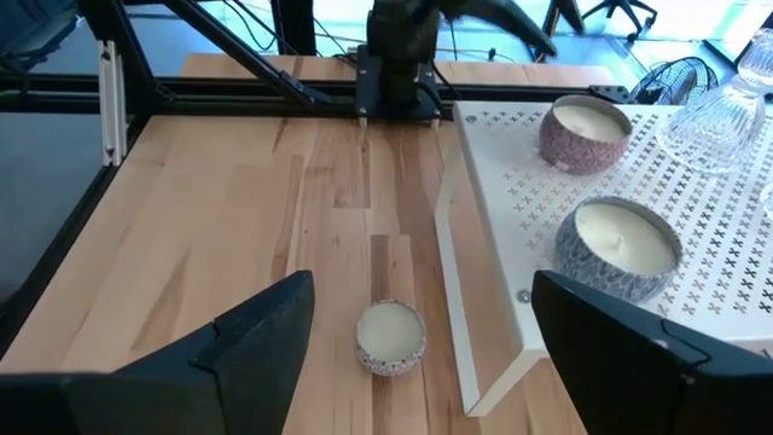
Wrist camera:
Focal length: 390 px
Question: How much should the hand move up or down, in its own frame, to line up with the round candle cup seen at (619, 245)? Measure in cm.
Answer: Down: 3.1 centimetres.

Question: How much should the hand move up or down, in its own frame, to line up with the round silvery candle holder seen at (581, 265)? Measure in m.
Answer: Down: 0.041 metres.

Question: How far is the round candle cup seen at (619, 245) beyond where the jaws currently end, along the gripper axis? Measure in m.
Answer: 0.094 metres.

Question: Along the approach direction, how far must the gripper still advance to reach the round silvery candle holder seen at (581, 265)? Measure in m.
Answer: 0.091 metres.

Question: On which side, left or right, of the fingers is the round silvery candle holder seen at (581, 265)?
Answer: Right.

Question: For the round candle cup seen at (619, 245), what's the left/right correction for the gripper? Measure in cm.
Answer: Right: 10.9 centimetres.

